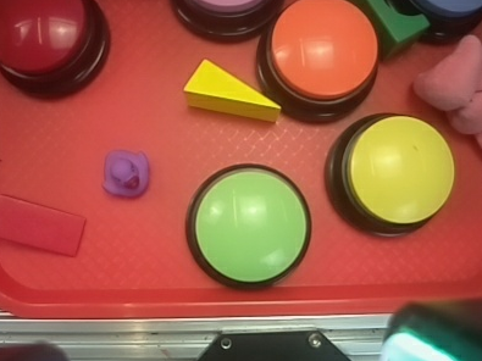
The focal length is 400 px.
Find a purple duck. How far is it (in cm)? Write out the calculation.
Pixel: (126, 173)
Endpoints: (103, 172), (148, 175)
Apparent span = sqrt((148 - 103)^2 + (175 - 172)^2) = 45 px
True span: about 3.1 cm
Distance = focal length * true span / apparent span = 400 * 3.1 / 45 = 27.6 cm
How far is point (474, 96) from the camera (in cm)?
25.9
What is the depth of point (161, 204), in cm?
28.3
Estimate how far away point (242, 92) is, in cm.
25.9
